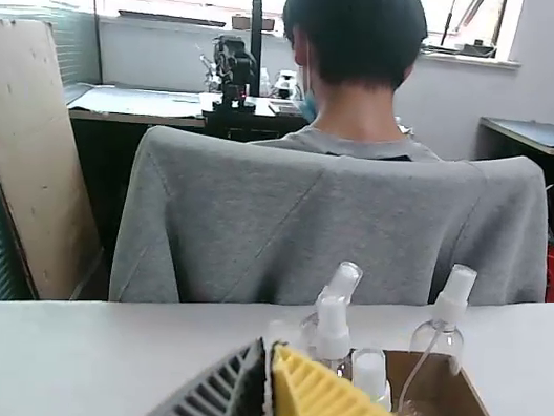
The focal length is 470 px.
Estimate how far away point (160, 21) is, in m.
2.331
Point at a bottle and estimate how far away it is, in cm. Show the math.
Position in the image: (332, 340)
Edge pixels: (316, 338), (349, 338)
Size in the image = 349 - 316 = 33 px
Actual size ≈ 2.1 cm
Depth = focal length × actual size / size in the image = 470 × 2.1 / 33 = 29.9 cm
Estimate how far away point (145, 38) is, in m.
2.355
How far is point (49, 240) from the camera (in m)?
1.338
